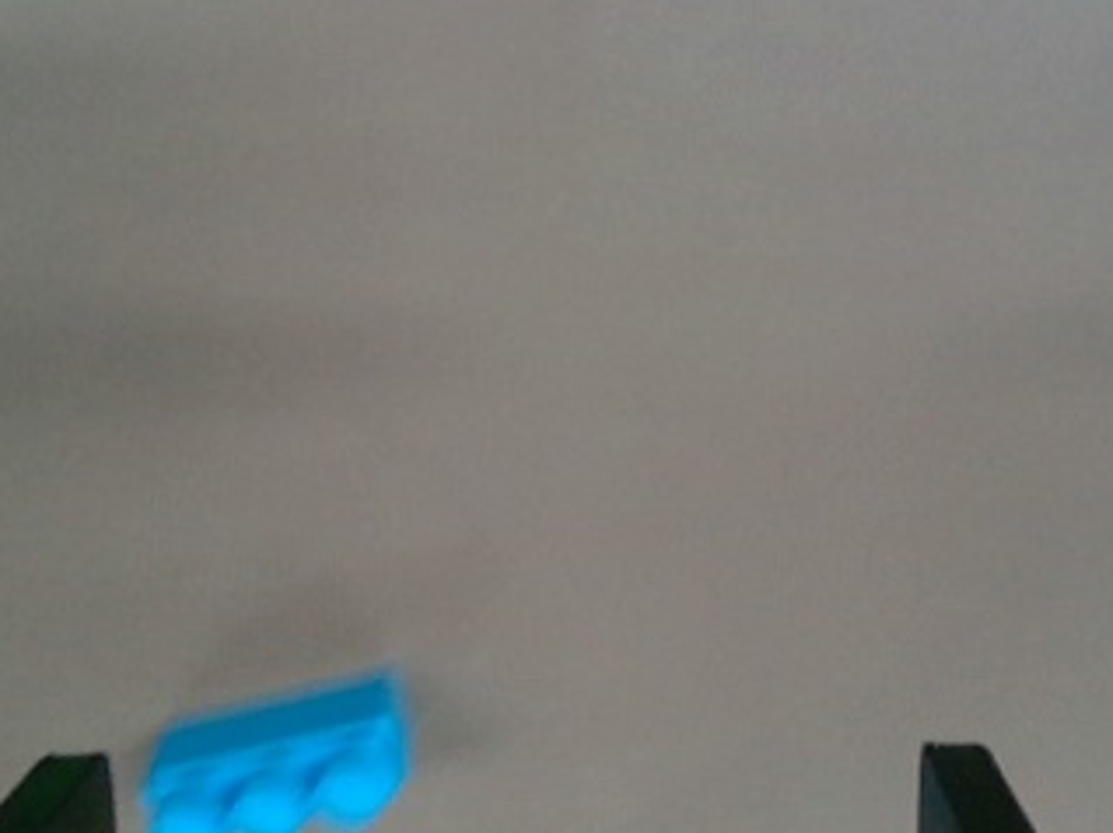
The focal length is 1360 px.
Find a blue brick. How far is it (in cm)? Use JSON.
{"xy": [313, 754], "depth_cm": 51.7}
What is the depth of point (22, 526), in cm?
51.4
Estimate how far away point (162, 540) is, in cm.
52.3
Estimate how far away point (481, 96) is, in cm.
49.0
